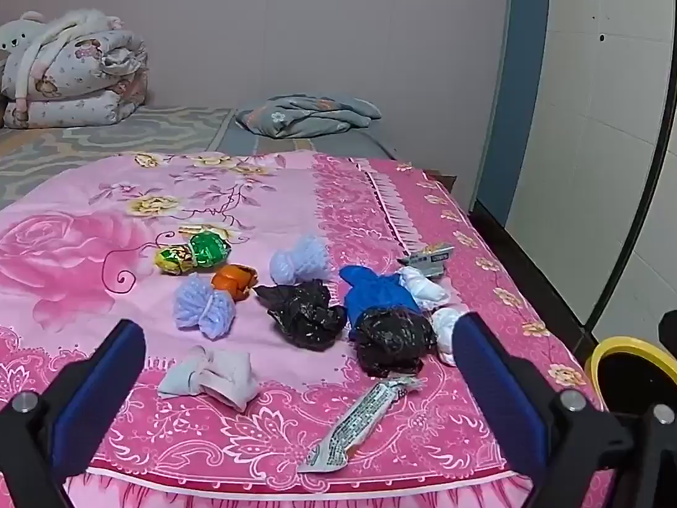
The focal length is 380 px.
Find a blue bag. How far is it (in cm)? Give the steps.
Position in the image: (375, 294)
Edge pixels: (343, 302), (400, 281)
Span in the image = √((400 − 343)² + (302 − 281)²) = 61 px
True span ≈ 7.5 cm
Distance = focal length × true span / span in the image = 380 × 7.5 / 61 = 46.7 cm
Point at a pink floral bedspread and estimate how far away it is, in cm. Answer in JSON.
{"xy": [49, 263], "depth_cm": 43.9}
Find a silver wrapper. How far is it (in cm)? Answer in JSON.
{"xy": [359, 418], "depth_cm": 25.9}
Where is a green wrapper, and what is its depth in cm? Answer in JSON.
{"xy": [207, 252], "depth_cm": 48.6}
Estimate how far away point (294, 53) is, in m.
1.738
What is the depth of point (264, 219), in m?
0.646
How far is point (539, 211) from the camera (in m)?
1.349
